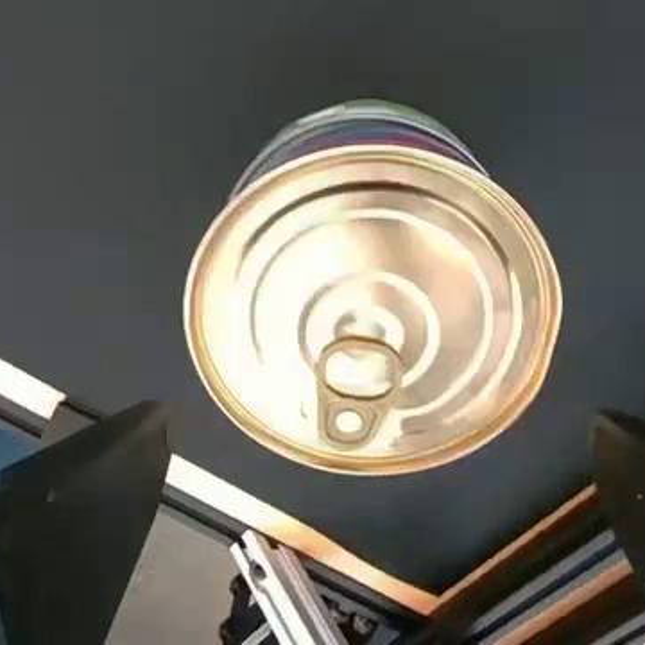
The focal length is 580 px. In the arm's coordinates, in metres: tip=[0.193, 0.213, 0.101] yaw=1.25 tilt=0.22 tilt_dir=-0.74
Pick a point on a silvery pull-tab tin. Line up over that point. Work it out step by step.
Silvery pull-tab tin: pixel (373, 298)
Where the gripper would land: (385, 337)
Gap right in the picture ≈ -0.003 m
Gap up in the picture ≈ 0.010 m
Picture right, in the arm's axes = (cos(yaw), sin(yaw)) = (cos(1.25), sin(1.25)) = (0.315, 0.949)
Picture up, in the arm's axes = (-sin(yaw), cos(yaw)) = (-0.949, 0.315)
Move = gap right × picture right + gap up × picture up = -0.003 × (0.315, 0.949) + 0.010 × (-0.949, 0.315) = (-0.010, 0.000) m
Target = tip + move = (0.193, 0.213) + (-0.010, 0.000) = (0.183, 0.213) m
Length of the move = √((-0.010)² + 0.000²) = 0.010 m
Lined up before moving (within 0.02 m)? 0.010 < 0.02, so yes
